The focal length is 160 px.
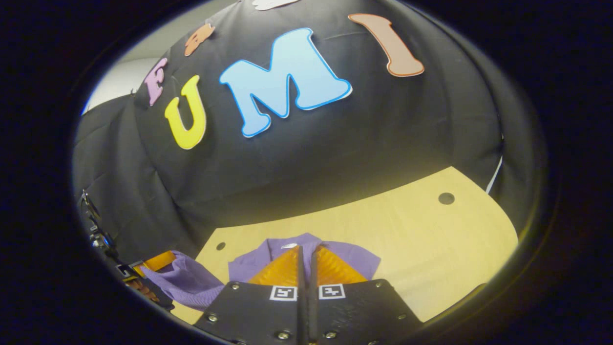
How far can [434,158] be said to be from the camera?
0.386m

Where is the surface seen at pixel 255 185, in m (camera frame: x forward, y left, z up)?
(0.523, 0.178, -0.051)

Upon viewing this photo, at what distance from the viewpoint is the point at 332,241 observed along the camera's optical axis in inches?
14.50

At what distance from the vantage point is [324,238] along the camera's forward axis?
1.287 ft

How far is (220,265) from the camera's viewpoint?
0.402 metres

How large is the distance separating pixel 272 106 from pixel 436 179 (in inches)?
22.48

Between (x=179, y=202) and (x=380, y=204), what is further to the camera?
(x=179, y=202)

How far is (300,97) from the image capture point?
1.182ft

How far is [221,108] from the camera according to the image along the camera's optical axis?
43.1cm

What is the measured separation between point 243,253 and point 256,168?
338 mm

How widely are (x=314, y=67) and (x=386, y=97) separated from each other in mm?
202

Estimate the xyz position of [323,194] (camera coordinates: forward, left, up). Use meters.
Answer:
(0.496, -0.053, -0.081)

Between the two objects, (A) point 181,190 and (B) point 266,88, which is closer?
(B) point 266,88

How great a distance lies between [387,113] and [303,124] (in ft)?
0.746

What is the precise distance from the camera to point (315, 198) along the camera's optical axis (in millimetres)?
507

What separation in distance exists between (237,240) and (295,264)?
0.547 meters

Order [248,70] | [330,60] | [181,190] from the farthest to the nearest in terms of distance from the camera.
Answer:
[181,190], [248,70], [330,60]

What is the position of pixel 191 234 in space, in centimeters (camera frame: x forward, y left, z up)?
(82.1, 83.4, -50.5)

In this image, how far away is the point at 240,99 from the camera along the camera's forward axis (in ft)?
1.324

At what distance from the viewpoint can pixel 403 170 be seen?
1.378 feet

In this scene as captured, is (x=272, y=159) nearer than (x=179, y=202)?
Yes

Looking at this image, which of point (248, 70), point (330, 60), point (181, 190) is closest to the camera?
point (330, 60)

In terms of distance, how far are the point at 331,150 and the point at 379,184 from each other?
0.648ft
